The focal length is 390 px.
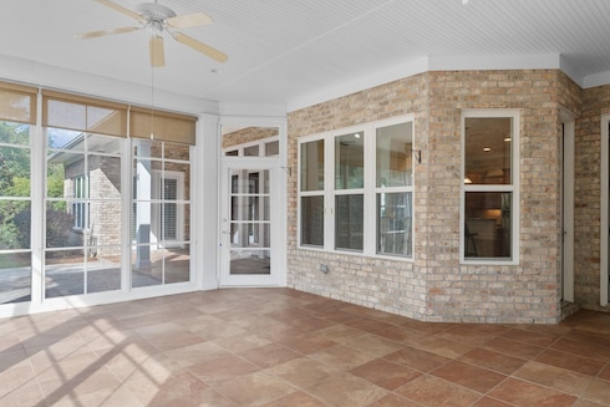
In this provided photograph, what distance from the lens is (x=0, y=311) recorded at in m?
4.84

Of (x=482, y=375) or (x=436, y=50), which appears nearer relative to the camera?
(x=482, y=375)

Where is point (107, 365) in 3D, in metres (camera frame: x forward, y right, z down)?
(3.38, -1.66, 1.37)

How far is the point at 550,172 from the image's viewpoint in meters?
4.47

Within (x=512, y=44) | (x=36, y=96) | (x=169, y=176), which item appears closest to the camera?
(x=512, y=44)

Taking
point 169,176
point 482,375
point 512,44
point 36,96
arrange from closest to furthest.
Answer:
point 482,375, point 512,44, point 36,96, point 169,176

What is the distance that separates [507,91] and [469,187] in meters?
1.20

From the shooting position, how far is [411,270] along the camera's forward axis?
479 cm

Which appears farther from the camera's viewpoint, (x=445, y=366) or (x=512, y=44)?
(x=512, y=44)

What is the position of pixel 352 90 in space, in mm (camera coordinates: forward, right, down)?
(5593, 690, -1607)

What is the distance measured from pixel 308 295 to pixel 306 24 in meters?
3.78

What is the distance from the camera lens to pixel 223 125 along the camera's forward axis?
21.8ft

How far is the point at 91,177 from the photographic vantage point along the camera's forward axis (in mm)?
5547

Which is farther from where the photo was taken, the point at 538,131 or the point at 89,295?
the point at 89,295

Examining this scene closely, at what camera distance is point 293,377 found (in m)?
3.06

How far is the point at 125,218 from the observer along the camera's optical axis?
5745mm

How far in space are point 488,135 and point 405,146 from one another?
3.27ft

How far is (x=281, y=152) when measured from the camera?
6670mm

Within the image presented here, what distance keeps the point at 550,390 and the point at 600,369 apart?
753mm

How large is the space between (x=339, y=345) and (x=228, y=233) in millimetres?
3321

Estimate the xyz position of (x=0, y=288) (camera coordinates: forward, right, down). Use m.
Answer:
(4.90, -3.67, 1.03)

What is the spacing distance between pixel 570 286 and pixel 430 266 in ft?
7.49

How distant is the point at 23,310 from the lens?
4975mm
